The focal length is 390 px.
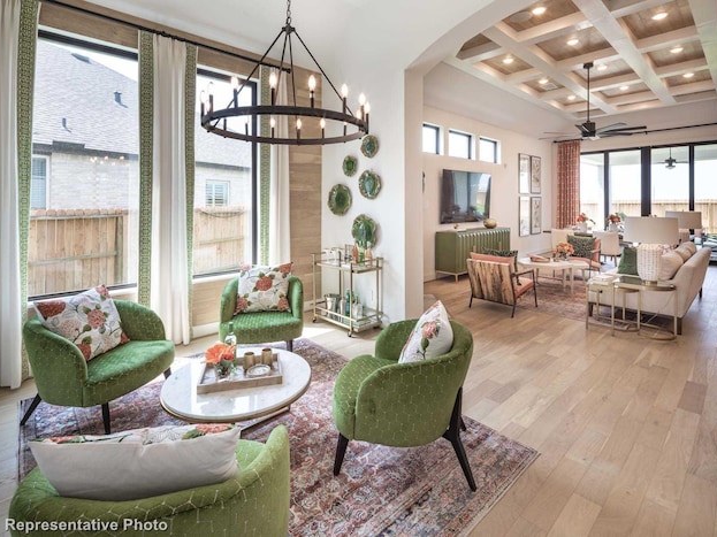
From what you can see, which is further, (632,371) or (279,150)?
(279,150)

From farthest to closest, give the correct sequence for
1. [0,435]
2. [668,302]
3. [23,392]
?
[668,302]
[23,392]
[0,435]

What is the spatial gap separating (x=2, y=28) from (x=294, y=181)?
9.39 ft

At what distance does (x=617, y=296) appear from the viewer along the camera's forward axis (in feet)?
15.6

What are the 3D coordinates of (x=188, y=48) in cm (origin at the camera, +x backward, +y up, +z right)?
(-402, 226, -175)

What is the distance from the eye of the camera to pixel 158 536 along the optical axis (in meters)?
0.97

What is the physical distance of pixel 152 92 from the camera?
3.77m

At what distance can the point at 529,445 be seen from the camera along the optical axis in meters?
2.37

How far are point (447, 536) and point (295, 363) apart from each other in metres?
1.32

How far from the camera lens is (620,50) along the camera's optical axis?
554 cm

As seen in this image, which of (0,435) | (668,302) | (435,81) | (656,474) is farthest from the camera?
(435,81)

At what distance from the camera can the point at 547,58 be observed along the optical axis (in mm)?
6047

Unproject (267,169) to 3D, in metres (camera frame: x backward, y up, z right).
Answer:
(-4.73, 1.20, -1.10)

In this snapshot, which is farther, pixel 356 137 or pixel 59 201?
pixel 59 201

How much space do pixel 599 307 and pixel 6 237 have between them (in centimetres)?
622

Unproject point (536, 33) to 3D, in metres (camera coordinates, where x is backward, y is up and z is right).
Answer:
(-5.08, 3.08, 2.34)

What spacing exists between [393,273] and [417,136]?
157 cm

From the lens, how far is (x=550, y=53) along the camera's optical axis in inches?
236

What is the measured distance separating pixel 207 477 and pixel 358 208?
402 cm

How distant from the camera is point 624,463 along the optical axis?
86.0 inches

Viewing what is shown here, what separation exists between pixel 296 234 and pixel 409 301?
5.76 ft

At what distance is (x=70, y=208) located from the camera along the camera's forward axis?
3.56 metres
